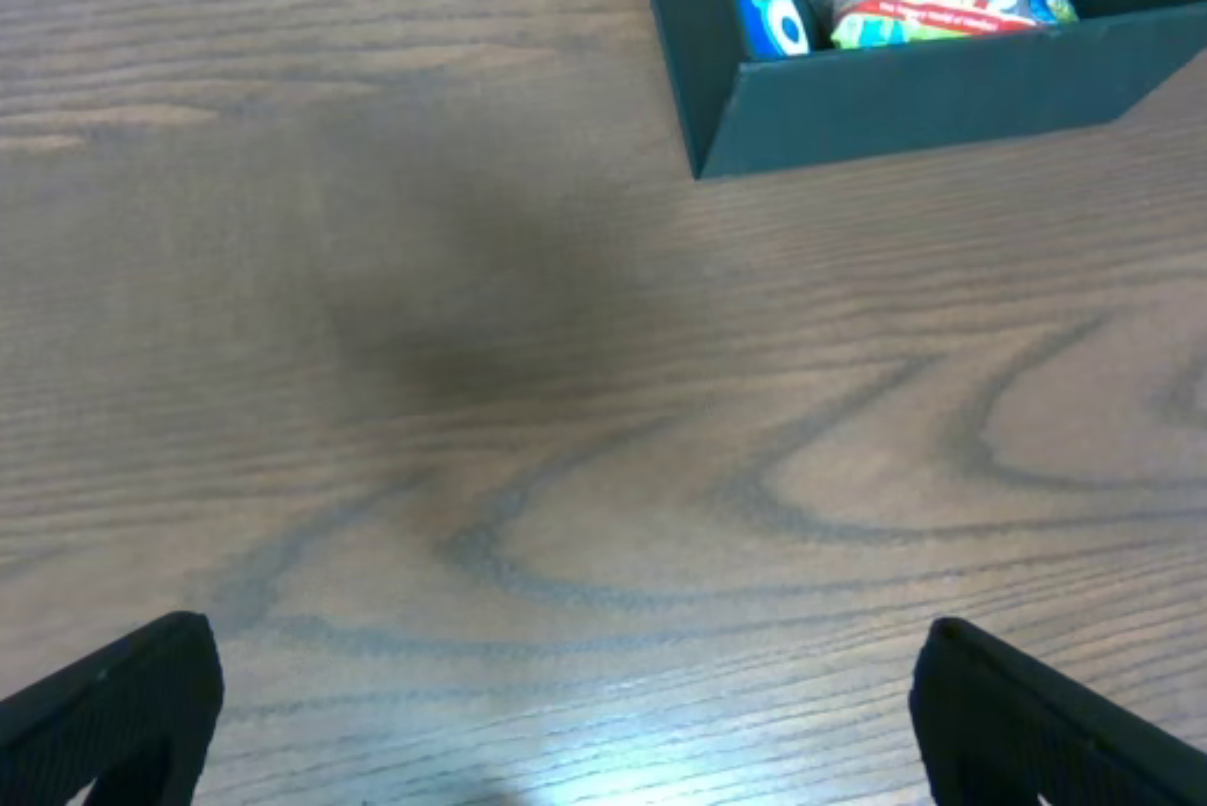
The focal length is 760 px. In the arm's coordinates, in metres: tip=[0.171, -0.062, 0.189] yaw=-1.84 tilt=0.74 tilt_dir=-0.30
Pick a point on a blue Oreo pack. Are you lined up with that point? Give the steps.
Blue Oreo pack: pixel (774, 17)
Spot straight below the gripper: (538, 624)
Error right in the image ≈ 0.091 m
Error up in the image ≈ 0.239 m
Image right, in the arm's axes = (cos(yaw), sin(yaw)) = (cos(-1.84), sin(-1.84)) = (-0.266, -0.964)
Image up, in the arm's axes = (-sin(yaw), cos(yaw)) = (0.964, -0.266)
Move = error right × image right + error up × image up = 0.091 × (-0.266, -0.964) + 0.239 × (0.964, -0.266) = (0.206, -0.151) m
New position = tip + move = (0.171, -0.062) + (0.206, -0.151) = (0.377, -0.213) m
Length of the move = √(0.206² + (-0.151)²) = 0.255 m
Lined up (within 0.02 m)? 0.255 ≥ 0.02, so no
